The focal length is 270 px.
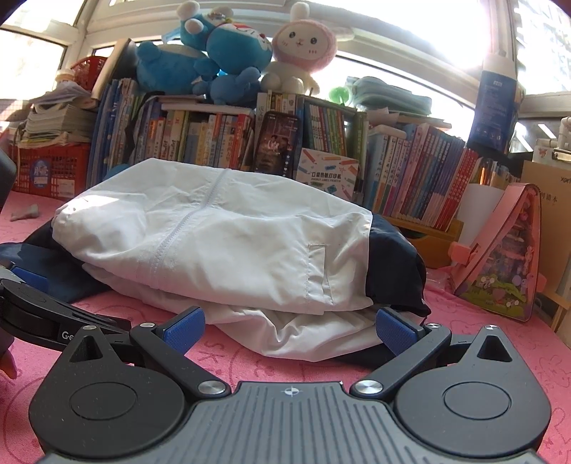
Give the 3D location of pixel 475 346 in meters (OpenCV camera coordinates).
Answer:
(0.058, 0.031, 0.065)

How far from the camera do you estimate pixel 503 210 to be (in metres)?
0.360

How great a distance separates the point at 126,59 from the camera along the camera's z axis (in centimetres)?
39.7

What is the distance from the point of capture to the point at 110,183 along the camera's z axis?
28.5 cm

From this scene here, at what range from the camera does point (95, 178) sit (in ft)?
1.497

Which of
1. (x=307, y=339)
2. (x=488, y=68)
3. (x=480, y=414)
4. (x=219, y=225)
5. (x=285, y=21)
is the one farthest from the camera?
(x=285, y=21)

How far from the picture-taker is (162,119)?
1.518ft

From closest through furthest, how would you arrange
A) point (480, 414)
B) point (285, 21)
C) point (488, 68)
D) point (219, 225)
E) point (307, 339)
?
point (480, 414)
point (307, 339)
point (219, 225)
point (488, 68)
point (285, 21)

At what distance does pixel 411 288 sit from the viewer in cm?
22.2

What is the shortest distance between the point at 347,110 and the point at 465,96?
43.7cm

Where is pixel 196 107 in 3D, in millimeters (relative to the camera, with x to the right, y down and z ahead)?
(-191, -278, 458)

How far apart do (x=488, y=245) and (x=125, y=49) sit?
0.813 m

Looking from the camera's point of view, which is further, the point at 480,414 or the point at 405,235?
the point at 405,235

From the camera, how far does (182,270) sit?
0.207 metres

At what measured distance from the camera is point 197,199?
0.304m

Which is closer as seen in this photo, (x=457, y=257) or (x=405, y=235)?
(x=457, y=257)

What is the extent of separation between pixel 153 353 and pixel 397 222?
0.517 meters

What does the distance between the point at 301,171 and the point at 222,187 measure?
0.207 meters

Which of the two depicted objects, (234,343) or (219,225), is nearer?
(234,343)

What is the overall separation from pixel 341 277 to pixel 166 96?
48.5 centimetres

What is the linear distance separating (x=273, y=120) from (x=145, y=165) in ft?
0.928

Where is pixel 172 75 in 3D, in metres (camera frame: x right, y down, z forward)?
(-0.247, -0.352, 0.428)

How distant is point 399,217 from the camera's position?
1.794 ft
